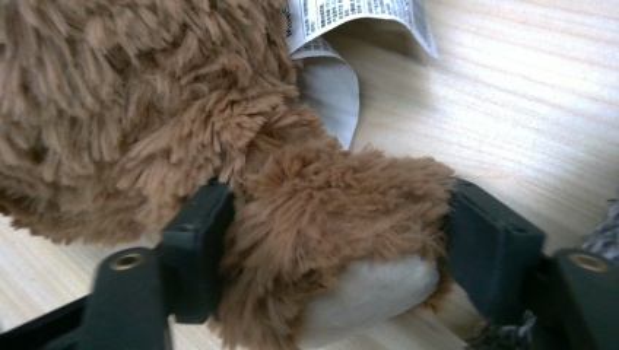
What's the distance to the pale sole near x=365, y=292 from the camera position? Maybe 8.1cm.
How far are point x=50, y=73 and the pale sole near x=365, y=292 from each other? Roughly 9.3cm.
What's the distance from my viewpoint to point x=256, y=283? I'd say 7.9cm.
closest to cam between point x=495, y=57 and point x=405, y=229? That's point x=405, y=229.
the depth at point x=606, y=146? The camera is 11.3cm from point x=606, y=146.
